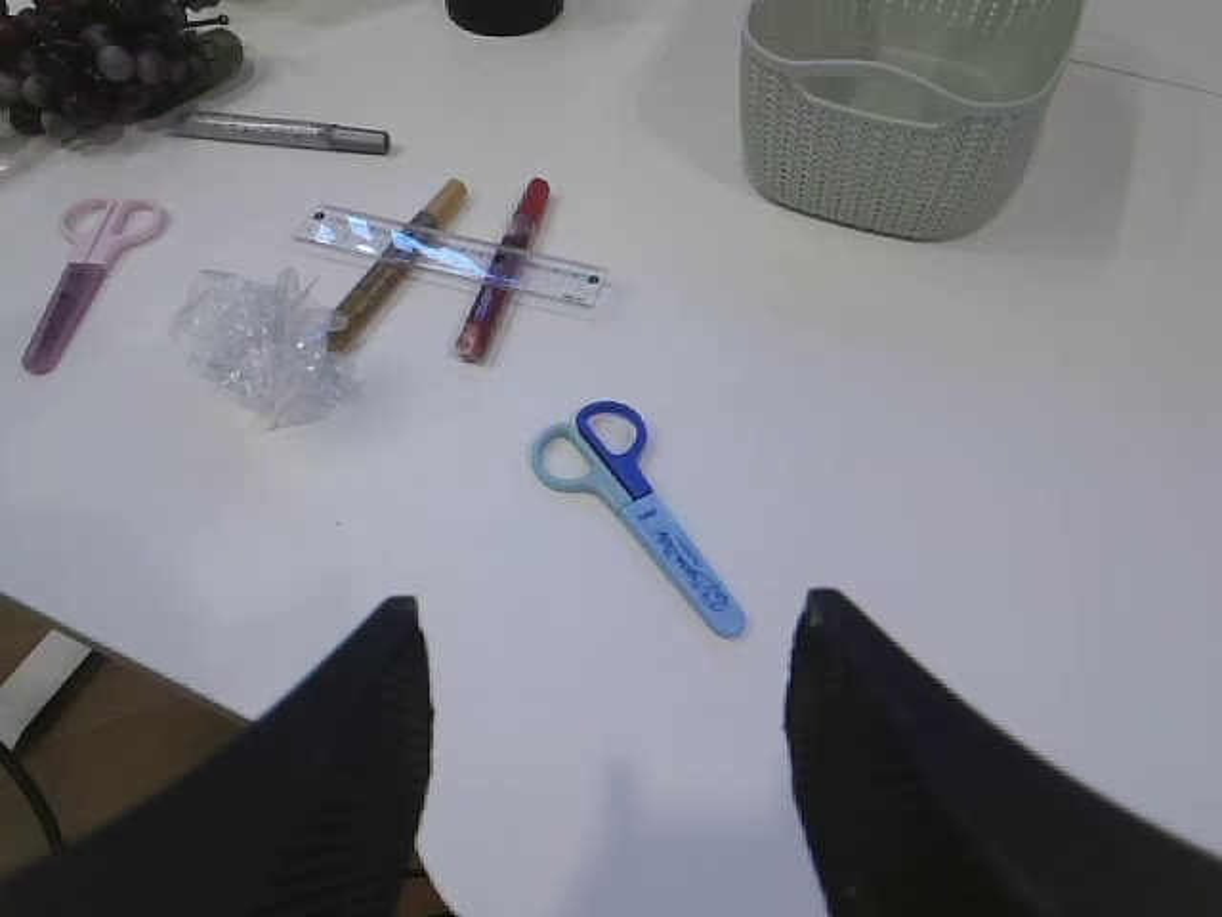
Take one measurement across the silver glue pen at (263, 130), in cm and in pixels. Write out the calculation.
Actual size ≈ 12.5 cm
Edges: (177, 122), (389, 143)
Apparent size = sqrt((389 - 177)^2 + (143 - 122)^2) = 213 px
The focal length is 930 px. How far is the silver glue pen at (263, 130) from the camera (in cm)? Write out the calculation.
Depth = focal length * actual size / apparent size = 930 * 12.5 / 213 = 54.6 cm
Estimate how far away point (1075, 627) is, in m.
0.361
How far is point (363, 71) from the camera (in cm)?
60.2
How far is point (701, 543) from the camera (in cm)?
38.5
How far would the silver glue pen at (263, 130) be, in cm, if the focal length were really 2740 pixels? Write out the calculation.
Depth = focal length * actual size / apparent size = 2740 * 12.5 / 213 = 160.8 cm
